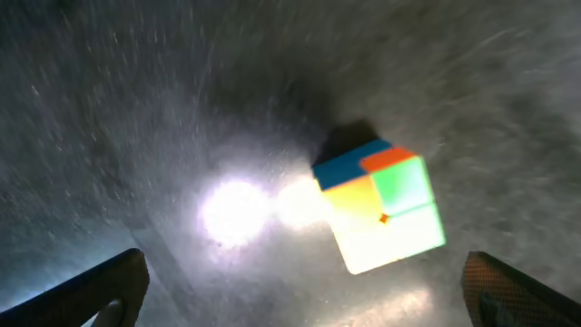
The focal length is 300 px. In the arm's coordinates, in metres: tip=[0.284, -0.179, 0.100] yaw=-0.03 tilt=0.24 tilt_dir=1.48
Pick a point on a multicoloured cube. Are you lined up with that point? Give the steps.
Multicoloured cube: at (381, 213)
Where the gripper would land: (289, 173)
Offset right in the image ≈ 0.046 m
Offset up in the image ≈ -0.006 m
Image right, in the arm's axes = (cos(yaw), sin(yaw)) = (cos(-0.03), sin(-0.03)) = (1.000, -0.030)
Image up, in the arm's axes = (-sin(yaw), cos(yaw)) = (0.030, 1.000)
Move = offset right × image right + offset up × image up = 0.046 × (1.000, -0.030) + (-0.006) × (0.030, 1.000) = (0.046, -0.007) m
New position = tip + move = (0.284, -0.179) + (0.046, -0.007) = (0.330, -0.186) m
Distance to move = √(0.046² + (-0.007)²) = 0.047 m
Lined up (within 0.02 m)? 0.047 ≥ 0.02, so no
